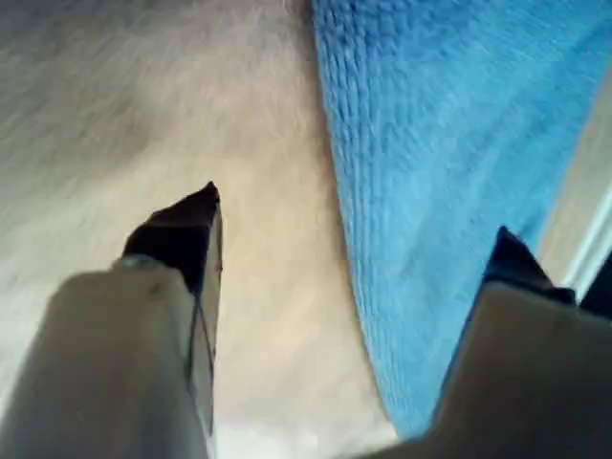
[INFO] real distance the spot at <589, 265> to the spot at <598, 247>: 3 centimetres
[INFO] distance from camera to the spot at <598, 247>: 50 centimetres
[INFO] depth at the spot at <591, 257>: 52 centimetres
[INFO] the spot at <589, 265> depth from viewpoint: 53 centimetres
